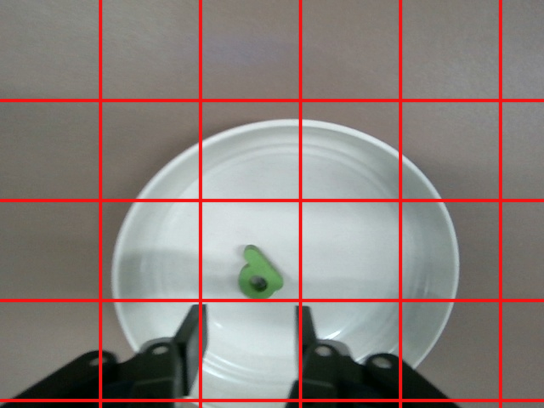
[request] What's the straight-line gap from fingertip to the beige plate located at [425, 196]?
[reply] 4.5 inches
